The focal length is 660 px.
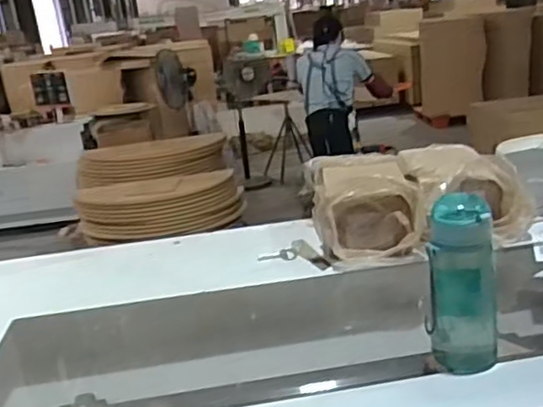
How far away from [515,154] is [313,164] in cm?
36.4

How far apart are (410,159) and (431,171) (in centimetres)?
7.6

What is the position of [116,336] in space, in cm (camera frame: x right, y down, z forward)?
(-22.6, 19.6, 96.0)

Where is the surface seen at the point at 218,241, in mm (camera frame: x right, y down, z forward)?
(-98, 72, 1231)

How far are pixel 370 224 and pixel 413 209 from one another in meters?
0.07

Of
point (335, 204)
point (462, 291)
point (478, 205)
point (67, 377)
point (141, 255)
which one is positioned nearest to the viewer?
point (478, 205)

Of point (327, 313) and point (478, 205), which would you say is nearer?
point (478, 205)

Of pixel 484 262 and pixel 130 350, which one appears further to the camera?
pixel 130 350

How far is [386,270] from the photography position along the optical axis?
1.09 metres

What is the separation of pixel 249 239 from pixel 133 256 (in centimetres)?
21.5

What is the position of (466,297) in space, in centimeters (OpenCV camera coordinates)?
(24.3, 11.7, 80.0)

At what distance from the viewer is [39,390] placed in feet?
2.98

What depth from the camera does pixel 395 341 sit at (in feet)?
2.76

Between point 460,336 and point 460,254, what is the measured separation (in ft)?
0.33

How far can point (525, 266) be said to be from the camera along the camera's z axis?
1.02 m

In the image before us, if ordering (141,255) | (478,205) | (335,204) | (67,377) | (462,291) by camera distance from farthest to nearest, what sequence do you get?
(141,255) > (335,204) > (67,377) > (462,291) > (478,205)

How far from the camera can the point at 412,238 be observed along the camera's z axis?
40.95 inches

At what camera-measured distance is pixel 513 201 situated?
1.05 m

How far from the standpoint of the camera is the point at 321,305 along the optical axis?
3.434 feet

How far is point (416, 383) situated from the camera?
0.74 meters

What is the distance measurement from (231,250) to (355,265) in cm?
24.7

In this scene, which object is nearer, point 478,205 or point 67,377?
point 478,205

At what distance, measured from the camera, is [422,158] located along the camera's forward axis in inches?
43.57
